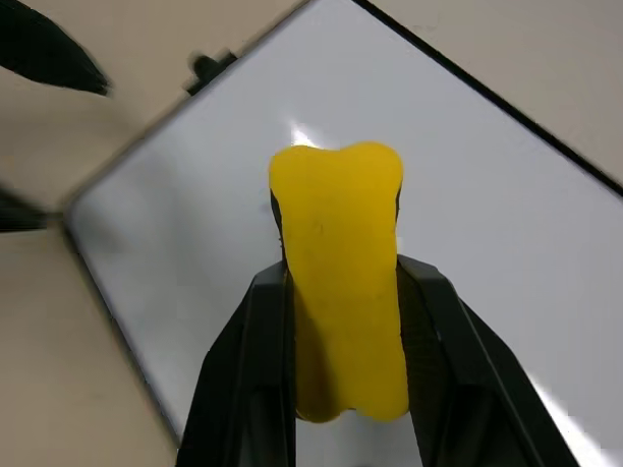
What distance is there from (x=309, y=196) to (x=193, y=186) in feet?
0.383

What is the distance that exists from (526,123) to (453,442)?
0.515 ft

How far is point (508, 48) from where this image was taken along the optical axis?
194mm

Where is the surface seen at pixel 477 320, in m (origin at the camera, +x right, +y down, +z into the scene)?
(0.030, 0.016, 0.073)

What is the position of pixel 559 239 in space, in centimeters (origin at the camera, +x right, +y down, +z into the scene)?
(10.0, 0.2, 16.2)

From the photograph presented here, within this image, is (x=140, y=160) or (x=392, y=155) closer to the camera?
(x=392, y=155)

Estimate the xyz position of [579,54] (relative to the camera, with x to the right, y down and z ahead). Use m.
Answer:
(0.125, -0.084, 0.188)

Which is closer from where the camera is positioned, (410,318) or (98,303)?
(410,318)

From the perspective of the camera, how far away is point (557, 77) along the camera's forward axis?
18.6 cm

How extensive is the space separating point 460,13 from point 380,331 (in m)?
0.185

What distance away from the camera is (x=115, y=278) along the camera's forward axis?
0.625ft

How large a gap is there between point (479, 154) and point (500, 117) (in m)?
0.021

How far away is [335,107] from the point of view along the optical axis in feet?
0.644

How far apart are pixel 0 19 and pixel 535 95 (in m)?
0.222

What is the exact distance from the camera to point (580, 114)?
17.9 cm

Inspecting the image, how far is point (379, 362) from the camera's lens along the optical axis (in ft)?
0.285

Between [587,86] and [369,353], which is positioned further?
[587,86]

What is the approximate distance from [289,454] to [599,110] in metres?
0.193

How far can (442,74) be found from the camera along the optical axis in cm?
19.3

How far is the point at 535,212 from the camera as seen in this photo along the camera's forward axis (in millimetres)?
167

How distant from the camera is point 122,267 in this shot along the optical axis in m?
0.192
